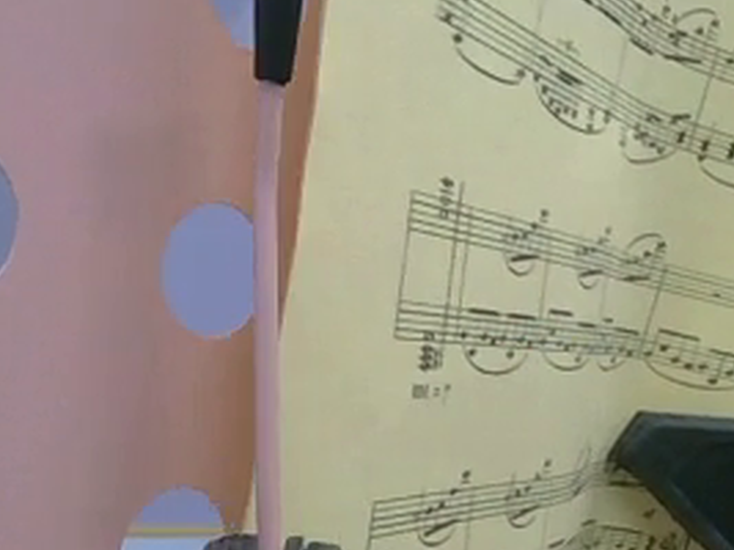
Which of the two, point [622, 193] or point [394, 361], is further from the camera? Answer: Point [622, 193].
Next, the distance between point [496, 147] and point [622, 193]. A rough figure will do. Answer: About 2 inches.
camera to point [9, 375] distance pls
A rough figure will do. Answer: About 5 inches.
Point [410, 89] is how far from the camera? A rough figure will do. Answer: About 7 inches.
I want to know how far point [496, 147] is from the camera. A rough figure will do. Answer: About 8 inches.
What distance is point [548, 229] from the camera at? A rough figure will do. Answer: About 9 inches.
